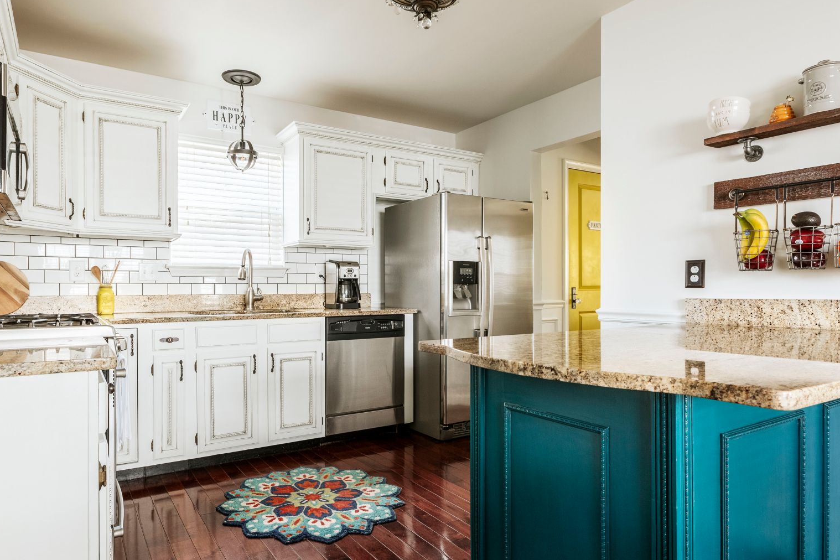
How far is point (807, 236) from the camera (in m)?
2.061
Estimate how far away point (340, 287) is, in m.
4.270
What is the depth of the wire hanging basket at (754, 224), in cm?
221.9
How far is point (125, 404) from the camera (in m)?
2.152
